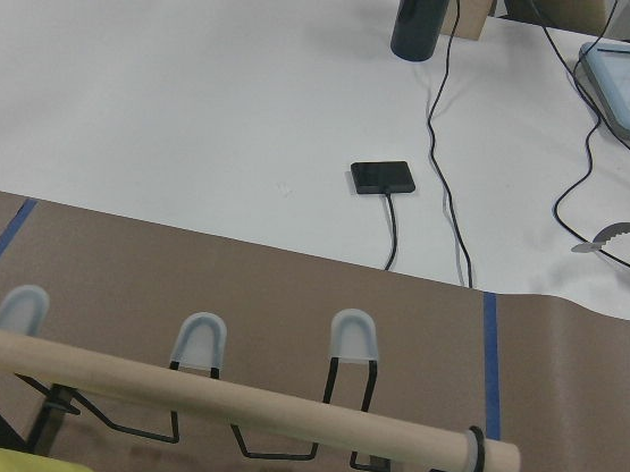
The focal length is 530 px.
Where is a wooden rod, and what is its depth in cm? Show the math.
Pixel: (76, 368)
Endpoints: (199, 416), (207, 378)
Span in pixels = √((207 - 199)² + (416 - 378)²) = 39 px
Physical span ≈ 1.3 cm
Distance = focal length · physical span / span in pixels = 530 · 1.3 / 39 = 17.7 cm
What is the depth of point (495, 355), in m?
0.41
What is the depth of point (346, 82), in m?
0.78
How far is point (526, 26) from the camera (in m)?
0.92
